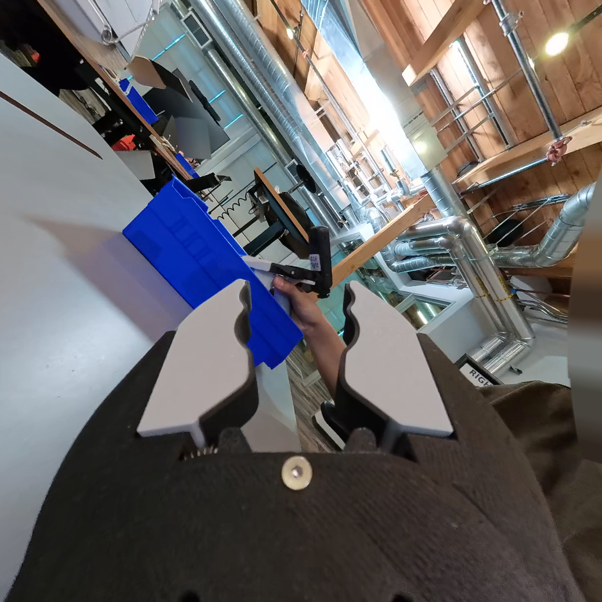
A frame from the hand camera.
1. Please determine whether the spot at 512,351 is closer to the camera than the spot at 206,346. True or false?
false
2. Between the spot at 417,195 and the spot at 601,134, which is further from where the shot was taken?
the spot at 417,195
3. Report the depth value at the spot at 578,573. Give it in metres.
0.21 m
4. Check whether the distance from the camera to the spot at 334,272 is below 6 m. True or false?
true
5. So how far is the spot at 417,195 from the spot at 601,134 in metres?
1.84 m
6. Distance between the spot at 537,72 and the spot at 334,272 please
Give it in metres.
2.34 m
7. what is distance between the spot at 206,346 and the spot at 512,351
Give it in metres.
3.56 m
